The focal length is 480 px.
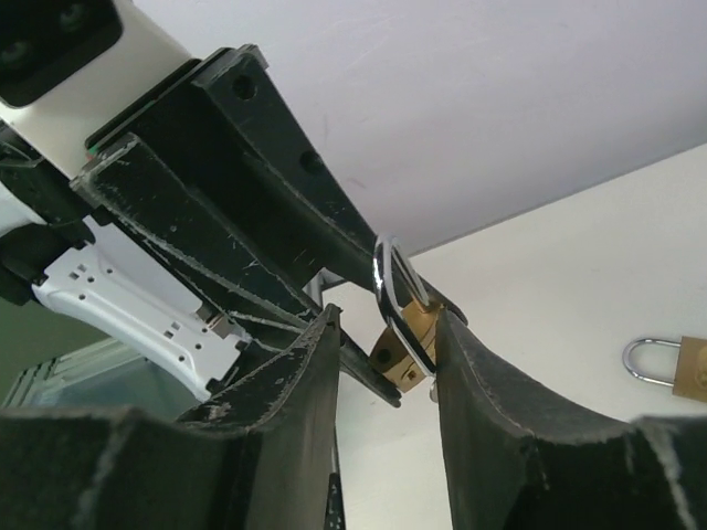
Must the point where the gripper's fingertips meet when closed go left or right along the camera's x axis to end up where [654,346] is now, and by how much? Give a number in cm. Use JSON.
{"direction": "right", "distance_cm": 30.5}

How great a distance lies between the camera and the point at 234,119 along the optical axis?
15.8cm

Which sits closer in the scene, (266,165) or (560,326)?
(266,165)

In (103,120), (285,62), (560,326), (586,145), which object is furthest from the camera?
(586,145)

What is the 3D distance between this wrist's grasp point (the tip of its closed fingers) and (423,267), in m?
0.562

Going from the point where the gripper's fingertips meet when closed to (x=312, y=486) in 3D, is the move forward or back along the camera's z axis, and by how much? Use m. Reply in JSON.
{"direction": "back", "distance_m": 0.058}

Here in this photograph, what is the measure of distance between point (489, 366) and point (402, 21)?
59.6cm

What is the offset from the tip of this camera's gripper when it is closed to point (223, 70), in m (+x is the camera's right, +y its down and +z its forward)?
(-0.052, -0.079, 0.005)

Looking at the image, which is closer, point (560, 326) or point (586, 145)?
point (560, 326)

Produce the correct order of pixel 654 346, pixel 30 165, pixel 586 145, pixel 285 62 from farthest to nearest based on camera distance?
pixel 586 145
pixel 285 62
pixel 654 346
pixel 30 165

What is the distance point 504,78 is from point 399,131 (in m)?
0.163

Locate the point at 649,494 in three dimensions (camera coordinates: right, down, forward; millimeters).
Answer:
(21, 17, 32)

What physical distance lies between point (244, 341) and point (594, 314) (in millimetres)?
391

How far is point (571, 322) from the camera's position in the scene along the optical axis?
1.747 feet

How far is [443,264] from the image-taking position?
689mm

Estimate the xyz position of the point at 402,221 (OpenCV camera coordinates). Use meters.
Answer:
(0.081, -0.071, 0.770)

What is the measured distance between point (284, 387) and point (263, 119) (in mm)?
103

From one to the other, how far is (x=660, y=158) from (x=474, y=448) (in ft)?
2.774

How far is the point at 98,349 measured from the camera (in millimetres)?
869

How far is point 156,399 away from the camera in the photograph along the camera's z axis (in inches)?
28.28

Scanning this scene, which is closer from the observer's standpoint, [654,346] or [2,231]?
[2,231]

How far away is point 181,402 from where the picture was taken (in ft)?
2.271

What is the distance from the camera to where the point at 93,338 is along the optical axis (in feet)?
2.966

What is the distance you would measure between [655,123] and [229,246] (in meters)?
0.778

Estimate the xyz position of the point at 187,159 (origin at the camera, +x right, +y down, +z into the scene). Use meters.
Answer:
(-0.057, -0.037, 0.170)

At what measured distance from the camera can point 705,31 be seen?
0.627m

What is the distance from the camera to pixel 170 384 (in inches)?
28.73
